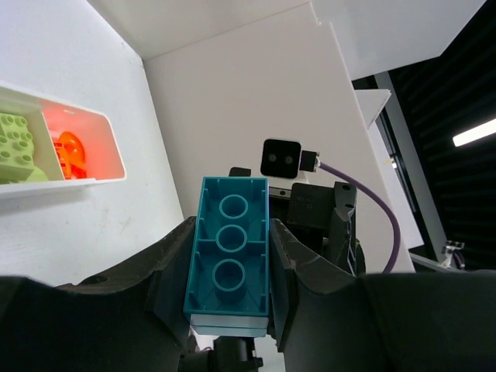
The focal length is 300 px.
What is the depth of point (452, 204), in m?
3.372
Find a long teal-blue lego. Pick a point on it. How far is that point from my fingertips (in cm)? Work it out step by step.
Where the fingertips would meet: at (237, 223), depth ~ 14.9 cm
Long teal-blue lego: at (226, 300), depth ~ 11.4 cm
Forward = object depth - fingertip depth = 11.4 - 14.9 = -3.5 cm
Right of the fingertips ~ -0.3 cm
Down from the fingertips ~ 2.5 cm
Distance = sqrt(forward**2 + right**2 + down**2) = sqrt((-3.5)**2 + (-0.3)**2 + 2.5**2) = 4.3 cm
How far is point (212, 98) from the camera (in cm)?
86.3
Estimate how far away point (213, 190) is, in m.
0.153
